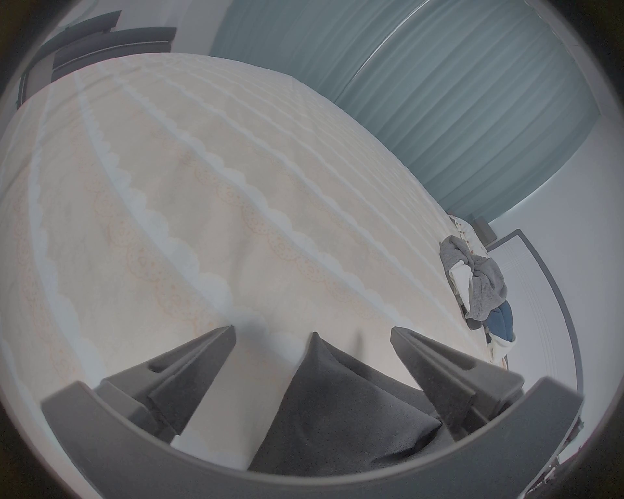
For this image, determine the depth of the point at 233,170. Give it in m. 0.14 meters
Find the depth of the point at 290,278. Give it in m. 0.12 meters
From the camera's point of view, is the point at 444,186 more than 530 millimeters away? Yes
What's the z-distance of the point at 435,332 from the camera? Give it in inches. 7 inches
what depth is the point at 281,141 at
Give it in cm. 21 centimeters
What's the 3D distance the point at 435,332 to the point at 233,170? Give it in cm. 31 centimeters
